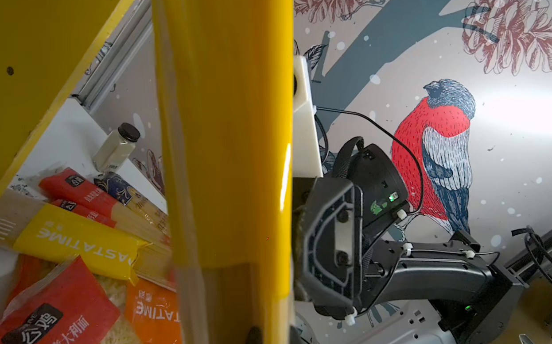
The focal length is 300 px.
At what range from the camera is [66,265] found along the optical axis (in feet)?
1.20

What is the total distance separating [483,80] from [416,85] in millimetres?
132

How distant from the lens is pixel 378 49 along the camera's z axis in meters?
0.66

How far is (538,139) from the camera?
2.094 ft

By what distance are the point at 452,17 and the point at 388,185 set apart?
0.55 meters

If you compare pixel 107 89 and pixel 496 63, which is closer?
pixel 496 63

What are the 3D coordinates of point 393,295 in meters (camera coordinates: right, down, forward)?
(0.128, 0.126, 0.329)

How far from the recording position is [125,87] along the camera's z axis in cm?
79.2

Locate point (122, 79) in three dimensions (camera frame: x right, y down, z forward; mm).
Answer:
(-412, -233, 790)

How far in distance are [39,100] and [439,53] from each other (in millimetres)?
695

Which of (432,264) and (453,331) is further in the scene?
(453,331)

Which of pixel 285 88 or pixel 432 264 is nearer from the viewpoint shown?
pixel 285 88

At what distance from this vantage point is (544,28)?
1.962 feet

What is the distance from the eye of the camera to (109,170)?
63.5cm

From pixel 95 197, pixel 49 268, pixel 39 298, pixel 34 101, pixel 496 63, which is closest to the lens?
pixel 34 101

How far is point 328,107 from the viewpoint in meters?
0.70

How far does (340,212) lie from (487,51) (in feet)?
2.16

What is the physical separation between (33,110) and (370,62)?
62.1 centimetres

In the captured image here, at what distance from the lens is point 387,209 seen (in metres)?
0.27

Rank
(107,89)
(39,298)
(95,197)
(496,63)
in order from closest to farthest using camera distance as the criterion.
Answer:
(39,298)
(95,197)
(496,63)
(107,89)

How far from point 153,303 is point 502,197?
0.73 meters

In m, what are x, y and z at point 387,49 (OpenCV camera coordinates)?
(0.242, -0.252, 0.654)

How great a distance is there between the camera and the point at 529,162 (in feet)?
2.13
